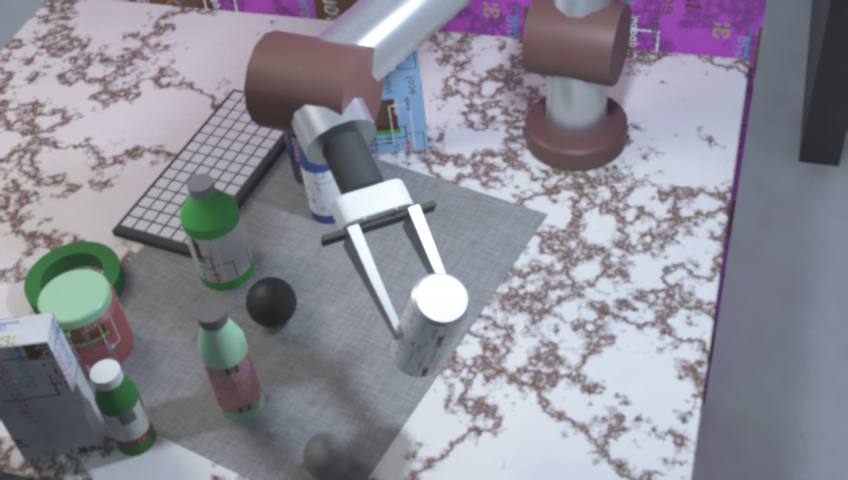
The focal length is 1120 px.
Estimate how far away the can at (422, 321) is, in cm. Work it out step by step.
True size ≈ 5.0 cm
Endpoints: (404, 312), (454, 337)
Size in the image = √((454 − 404)² + (337 − 312)²) = 56 px
Distance from the camera = focal length × true size / size in the image = 1120 × 5.0 / 56 = 100.0 cm
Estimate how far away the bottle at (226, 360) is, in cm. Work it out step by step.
True size ≈ 4.6 cm
Endpoints: (205, 368), (249, 353)
Size in the image = √((249 − 205)² + (368 − 353)²) = 46 px
Distance from the camera = focal length × true size / size in the image = 1120 × 4.6 / 46 = 112.0 cm
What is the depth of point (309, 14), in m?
1.730
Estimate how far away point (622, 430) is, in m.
1.160
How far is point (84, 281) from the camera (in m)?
1.240
